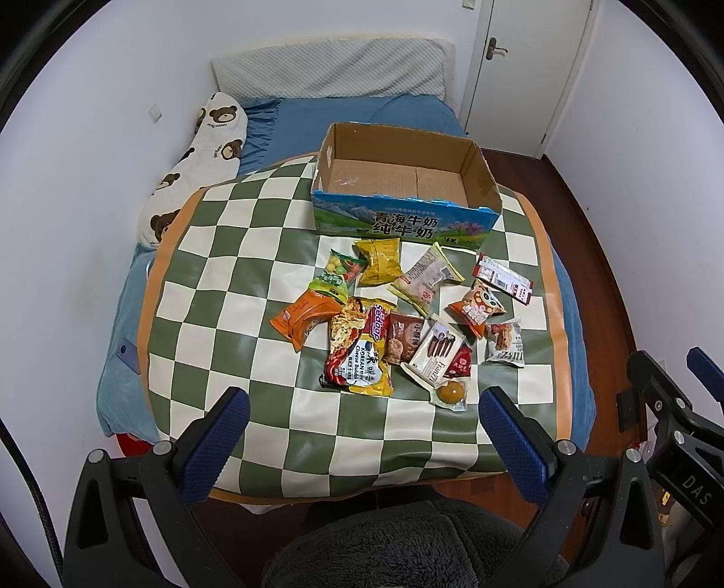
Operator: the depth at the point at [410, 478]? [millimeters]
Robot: 411 millimeters, roughly.
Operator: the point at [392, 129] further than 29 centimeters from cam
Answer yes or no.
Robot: Yes.
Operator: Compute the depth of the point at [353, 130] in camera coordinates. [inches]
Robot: I'd estimate 20.8 inches.
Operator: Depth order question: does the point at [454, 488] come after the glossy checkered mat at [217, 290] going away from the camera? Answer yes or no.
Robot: Yes.
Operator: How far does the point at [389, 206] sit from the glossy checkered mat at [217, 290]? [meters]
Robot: roughly 0.348 meters
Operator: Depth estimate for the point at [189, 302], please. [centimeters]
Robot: It's 45.7 centimeters away.
